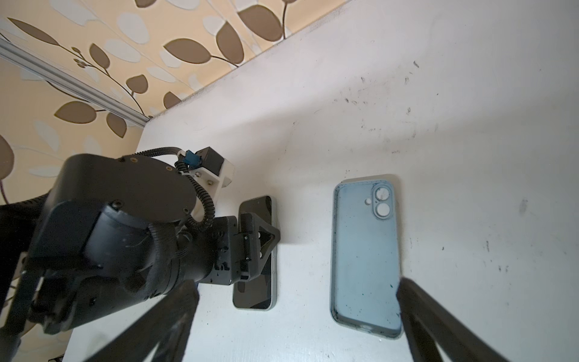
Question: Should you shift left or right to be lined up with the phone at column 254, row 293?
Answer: left

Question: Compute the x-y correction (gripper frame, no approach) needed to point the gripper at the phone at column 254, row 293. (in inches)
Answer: 2.3 inches left / 6.9 inches down

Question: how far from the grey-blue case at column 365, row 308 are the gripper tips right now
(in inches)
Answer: about 6.2 inches

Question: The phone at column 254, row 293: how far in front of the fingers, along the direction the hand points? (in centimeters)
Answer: about 12.5 centimeters

